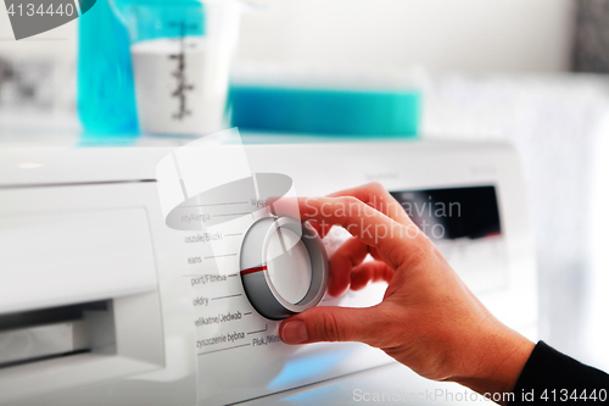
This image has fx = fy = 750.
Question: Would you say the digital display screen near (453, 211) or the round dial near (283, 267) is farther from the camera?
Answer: the digital display screen

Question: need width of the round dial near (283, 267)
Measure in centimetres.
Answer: ~5.2 centimetres

